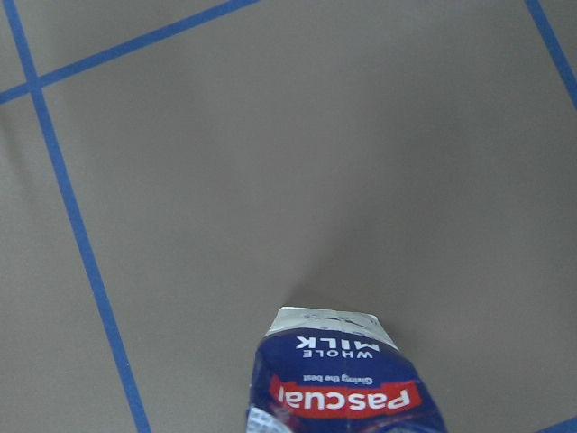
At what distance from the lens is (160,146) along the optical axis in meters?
0.34

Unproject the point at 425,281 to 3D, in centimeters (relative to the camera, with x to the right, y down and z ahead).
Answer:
(10.3, 4.8, 31.8)

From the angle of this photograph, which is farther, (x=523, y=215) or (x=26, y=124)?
(x=26, y=124)

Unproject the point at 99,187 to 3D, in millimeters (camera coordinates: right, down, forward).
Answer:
(-154, -26, 341)

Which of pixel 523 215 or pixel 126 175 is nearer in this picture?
pixel 523 215

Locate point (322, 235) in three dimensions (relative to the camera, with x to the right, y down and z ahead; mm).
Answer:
(26, 13, 326)

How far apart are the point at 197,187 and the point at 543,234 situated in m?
0.27

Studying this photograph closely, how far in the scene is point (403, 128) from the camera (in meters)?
0.33

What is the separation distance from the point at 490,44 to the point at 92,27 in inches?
12.89

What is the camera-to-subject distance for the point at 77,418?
0.33m

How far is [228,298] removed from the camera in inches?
12.85

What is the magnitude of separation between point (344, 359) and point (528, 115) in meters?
0.26

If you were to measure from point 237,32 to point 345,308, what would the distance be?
0.786 ft

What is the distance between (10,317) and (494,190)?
0.40 meters

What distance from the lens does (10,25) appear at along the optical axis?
0.36 meters

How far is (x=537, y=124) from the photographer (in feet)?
1.06

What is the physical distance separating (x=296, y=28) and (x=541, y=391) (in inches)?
13.25

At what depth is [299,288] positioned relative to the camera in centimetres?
32.4

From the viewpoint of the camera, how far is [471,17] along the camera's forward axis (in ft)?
1.09

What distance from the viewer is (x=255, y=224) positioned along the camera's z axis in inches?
13.00
